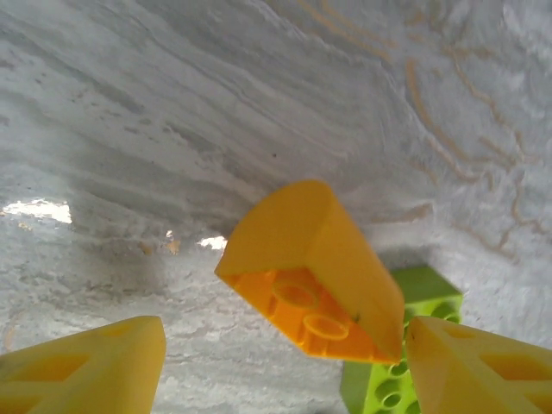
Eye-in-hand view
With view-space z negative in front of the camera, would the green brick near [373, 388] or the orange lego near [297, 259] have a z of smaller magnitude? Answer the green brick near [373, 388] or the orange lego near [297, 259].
The orange lego.
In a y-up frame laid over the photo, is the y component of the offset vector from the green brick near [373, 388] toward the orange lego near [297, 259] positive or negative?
Positive.
